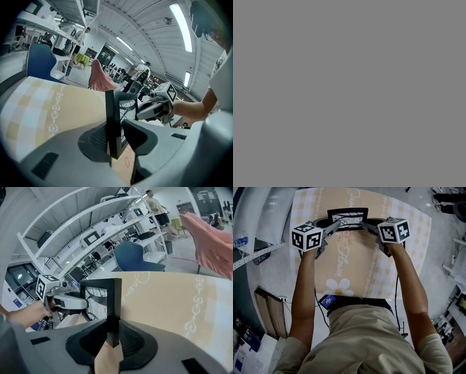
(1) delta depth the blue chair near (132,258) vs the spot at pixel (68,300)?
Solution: 750 millimetres
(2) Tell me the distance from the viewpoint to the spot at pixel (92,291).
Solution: 146 millimetres
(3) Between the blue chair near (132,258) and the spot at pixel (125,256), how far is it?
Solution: 105 millimetres
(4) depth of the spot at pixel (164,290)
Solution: 134 millimetres
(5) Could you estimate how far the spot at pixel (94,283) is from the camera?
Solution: 130 millimetres
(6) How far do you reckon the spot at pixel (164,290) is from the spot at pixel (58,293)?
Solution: 290 millimetres
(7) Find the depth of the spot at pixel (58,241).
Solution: 721 millimetres
